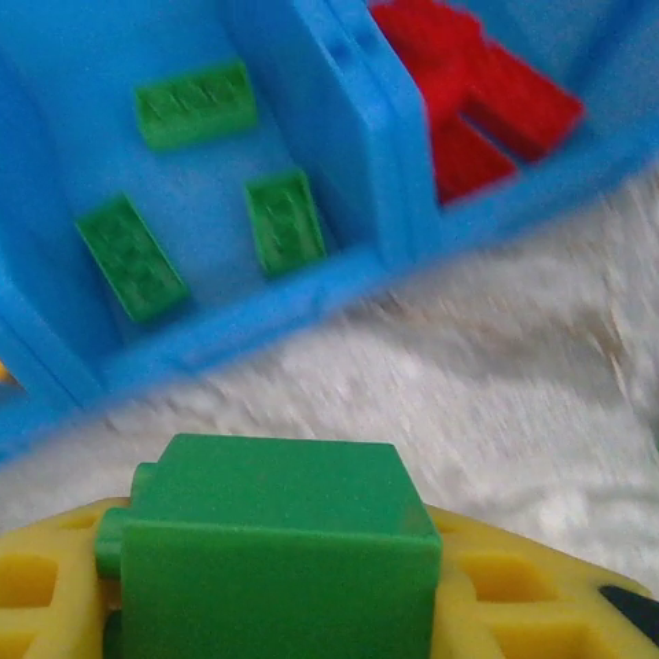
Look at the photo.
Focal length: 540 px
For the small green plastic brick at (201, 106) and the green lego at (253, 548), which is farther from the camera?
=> My answer is the small green plastic brick.
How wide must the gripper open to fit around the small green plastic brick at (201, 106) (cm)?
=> I'd estimate 3.6 centimetres.
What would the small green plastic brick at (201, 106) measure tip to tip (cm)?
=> It measures roughly 6.5 centimetres.
